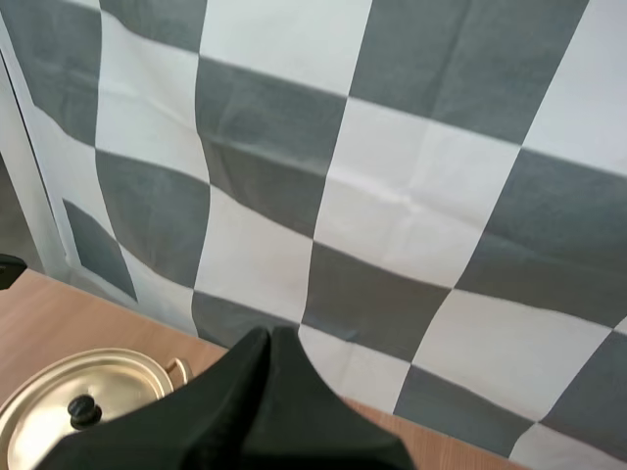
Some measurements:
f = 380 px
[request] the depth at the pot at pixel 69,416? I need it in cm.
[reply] 38.5 cm.
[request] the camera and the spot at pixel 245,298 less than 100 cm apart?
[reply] Yes.
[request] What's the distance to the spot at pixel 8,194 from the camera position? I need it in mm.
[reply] 1093 mm.
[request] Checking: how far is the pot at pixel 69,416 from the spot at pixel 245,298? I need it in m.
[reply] 0.232 m.
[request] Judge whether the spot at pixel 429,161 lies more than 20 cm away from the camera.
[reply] Yes.
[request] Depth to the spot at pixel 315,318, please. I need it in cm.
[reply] 51.0 cm.
